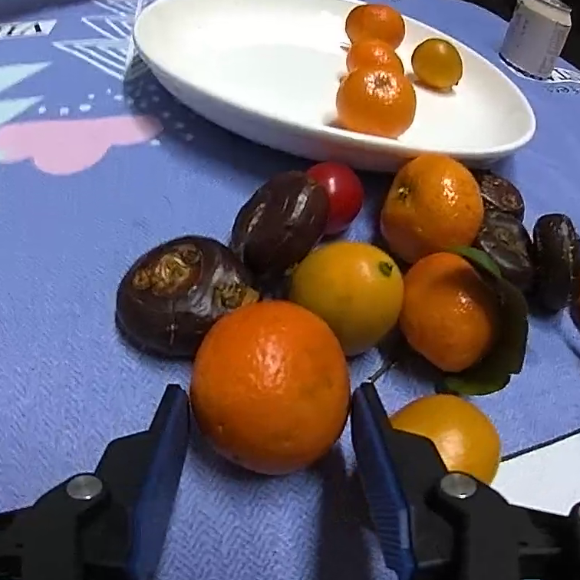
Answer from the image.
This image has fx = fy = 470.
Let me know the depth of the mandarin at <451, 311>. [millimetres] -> The mandarin at <451, 311> sits about 138 mm away.
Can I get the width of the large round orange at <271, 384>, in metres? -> About 0.040 m, judging by the image.
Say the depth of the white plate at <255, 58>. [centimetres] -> 29.3 cm, roughly.
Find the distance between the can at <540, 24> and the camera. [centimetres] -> That's 37.6 cm.
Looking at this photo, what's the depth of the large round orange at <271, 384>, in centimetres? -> The camera is 10.4 cm from the large round orange at <271, 384>.
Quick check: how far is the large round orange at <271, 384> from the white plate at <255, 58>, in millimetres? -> Best guess: 255 mm.
